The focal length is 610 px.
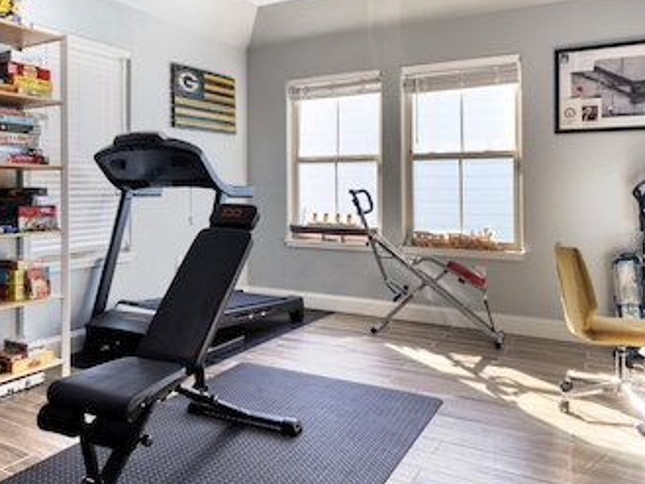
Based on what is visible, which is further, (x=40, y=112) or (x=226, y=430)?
(x=40, y=112)

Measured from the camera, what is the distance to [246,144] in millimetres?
6421

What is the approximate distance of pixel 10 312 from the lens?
370 cm

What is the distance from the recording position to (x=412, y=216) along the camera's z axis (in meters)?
5.84

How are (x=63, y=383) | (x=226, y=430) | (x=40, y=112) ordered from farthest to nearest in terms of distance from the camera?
(x=40, y=112) → (x=226, y=430) → (x=63, y=383)

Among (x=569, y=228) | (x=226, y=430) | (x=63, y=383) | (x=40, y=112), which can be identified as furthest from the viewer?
(x=569, y=228)

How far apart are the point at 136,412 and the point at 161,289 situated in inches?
128

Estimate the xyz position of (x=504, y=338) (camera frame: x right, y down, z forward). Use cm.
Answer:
(143, 76, 529)

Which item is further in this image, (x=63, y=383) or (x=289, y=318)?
(x=289, y=318)

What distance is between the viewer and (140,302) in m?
4.66

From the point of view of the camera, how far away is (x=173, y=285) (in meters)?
2.79

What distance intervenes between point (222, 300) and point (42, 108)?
7.37 ft

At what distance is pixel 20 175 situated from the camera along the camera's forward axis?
12.2 feet

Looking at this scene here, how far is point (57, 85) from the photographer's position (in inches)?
161

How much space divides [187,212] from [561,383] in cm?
321

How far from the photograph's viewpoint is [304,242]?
6236 mm

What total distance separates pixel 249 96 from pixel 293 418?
160 inches

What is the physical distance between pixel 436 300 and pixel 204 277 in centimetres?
333

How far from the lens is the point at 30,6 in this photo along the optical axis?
12.4 feet

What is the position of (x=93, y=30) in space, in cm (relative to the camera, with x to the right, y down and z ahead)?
(-174, -162, 434)

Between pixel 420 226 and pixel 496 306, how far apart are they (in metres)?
0.95

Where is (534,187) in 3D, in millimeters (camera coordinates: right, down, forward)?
(1700, -466, 5354)
